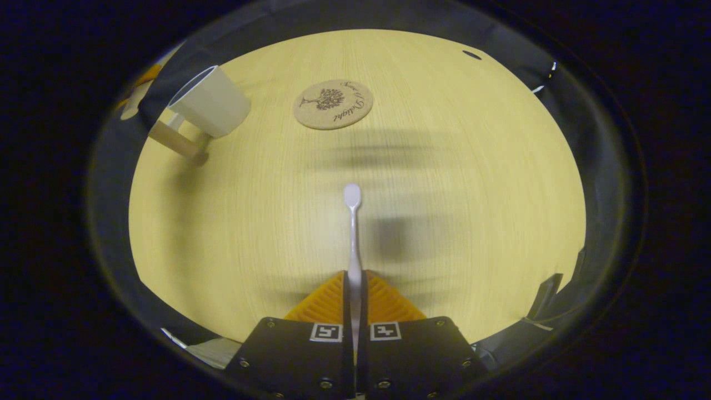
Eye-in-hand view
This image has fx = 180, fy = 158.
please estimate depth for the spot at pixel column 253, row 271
Roughly 0.162 meters.
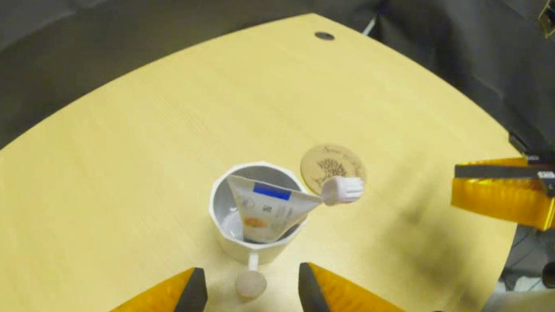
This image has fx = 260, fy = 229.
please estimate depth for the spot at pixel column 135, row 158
Roughly 0.357 meters.
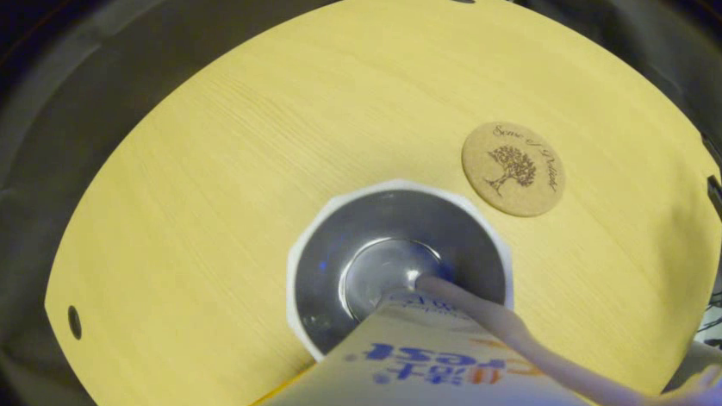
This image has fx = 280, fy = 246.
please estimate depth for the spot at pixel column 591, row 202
Roughly 0.199 meters.
